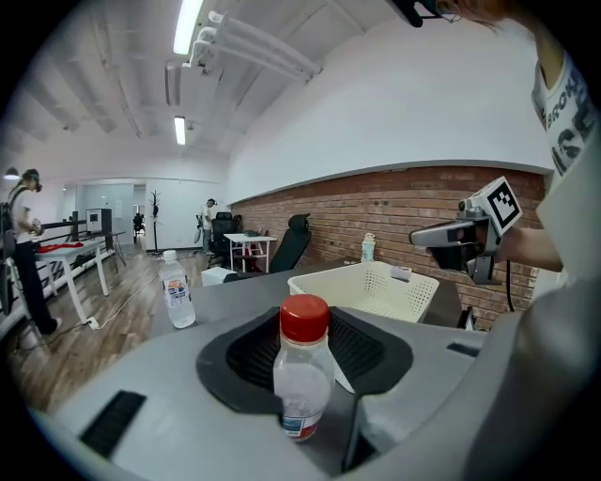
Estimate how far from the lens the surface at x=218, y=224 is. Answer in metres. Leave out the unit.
2.80
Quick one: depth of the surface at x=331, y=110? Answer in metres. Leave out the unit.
1.03
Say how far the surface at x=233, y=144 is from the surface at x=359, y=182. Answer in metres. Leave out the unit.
3.99
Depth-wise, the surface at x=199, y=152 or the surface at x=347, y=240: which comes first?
surface at x=347, y=240
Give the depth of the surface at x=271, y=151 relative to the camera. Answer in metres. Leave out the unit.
1.85
